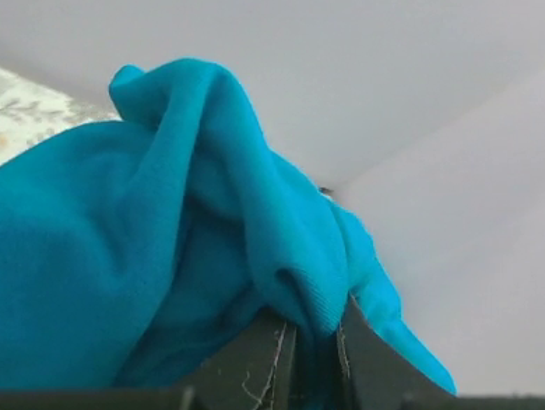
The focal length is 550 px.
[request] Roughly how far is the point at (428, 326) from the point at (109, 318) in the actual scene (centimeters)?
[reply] It comes to 94.4 cm.
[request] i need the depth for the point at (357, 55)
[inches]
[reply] Depth: 33.6 in.
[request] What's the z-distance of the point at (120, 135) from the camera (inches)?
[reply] About 6.2 in from the camera.
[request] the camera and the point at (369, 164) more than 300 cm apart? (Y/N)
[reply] N
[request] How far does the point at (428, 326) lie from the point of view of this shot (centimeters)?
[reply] Roughly 99.2 cm.
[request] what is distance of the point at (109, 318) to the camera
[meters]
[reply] 0.129 m from the camera.
